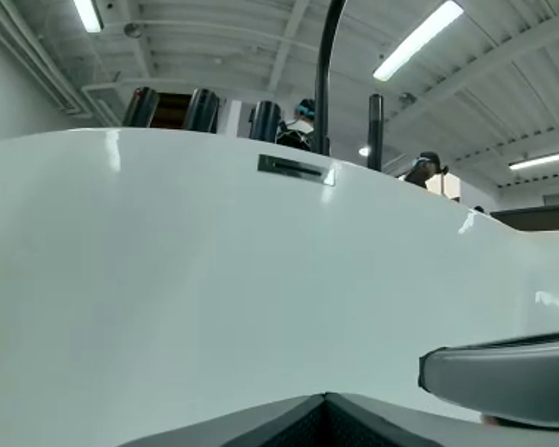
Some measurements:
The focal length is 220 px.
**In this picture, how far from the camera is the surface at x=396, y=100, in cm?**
It's 277.5 cm away.

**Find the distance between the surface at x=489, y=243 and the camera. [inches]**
Somewhere near 14.2 in.

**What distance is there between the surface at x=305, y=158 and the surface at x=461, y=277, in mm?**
approx 353 mm

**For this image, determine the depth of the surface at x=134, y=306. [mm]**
I'd estimate 228 mm.

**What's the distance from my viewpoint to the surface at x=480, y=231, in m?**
Approximately 0.361 m.

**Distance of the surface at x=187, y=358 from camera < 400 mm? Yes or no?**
yes

